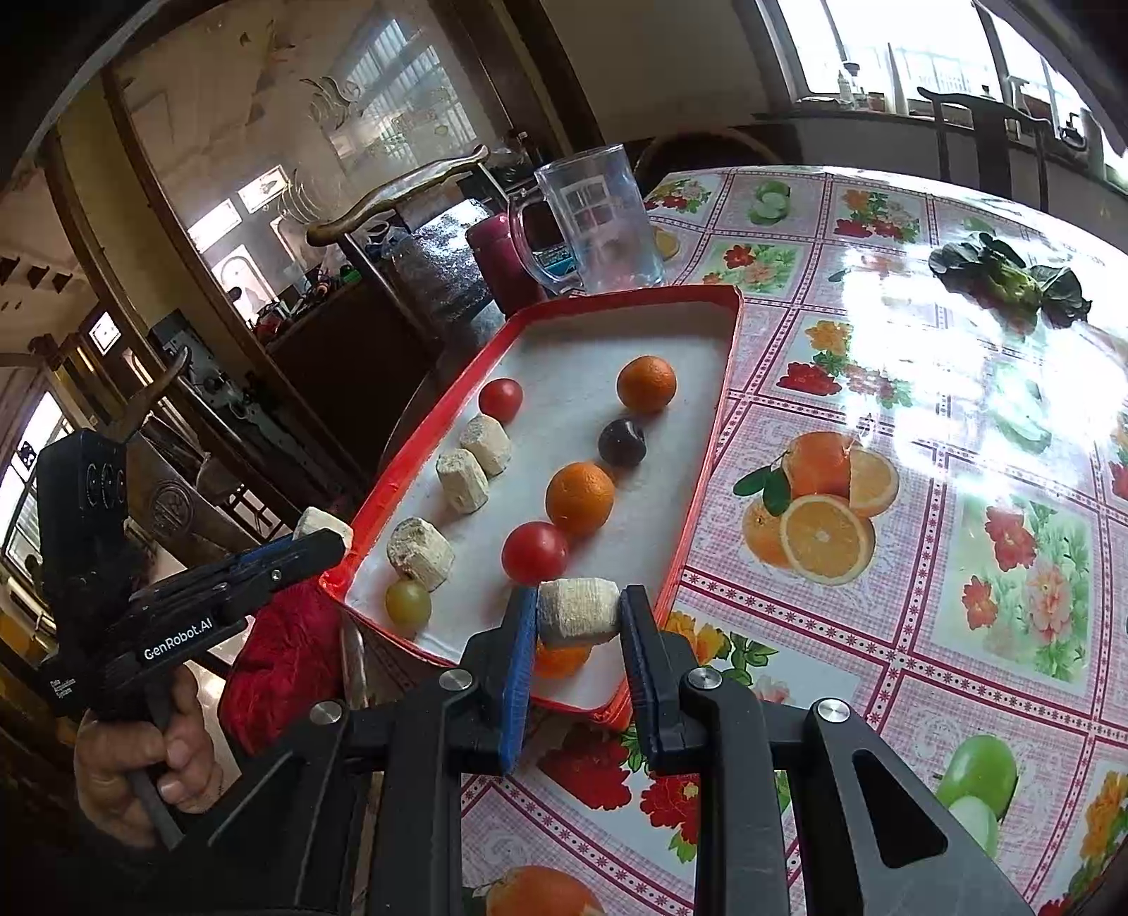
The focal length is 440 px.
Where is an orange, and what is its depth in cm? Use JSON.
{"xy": [581, 491], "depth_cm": 20.5}
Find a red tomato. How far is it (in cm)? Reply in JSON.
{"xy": [534, 552], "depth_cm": 19.5}
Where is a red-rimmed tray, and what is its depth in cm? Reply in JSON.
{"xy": [565, 351], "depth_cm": 35.1}
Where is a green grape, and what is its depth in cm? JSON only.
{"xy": [405, 599], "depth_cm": 20.9}
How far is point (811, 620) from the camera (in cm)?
15.2
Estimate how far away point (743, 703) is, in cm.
7.0
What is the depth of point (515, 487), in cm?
26.7
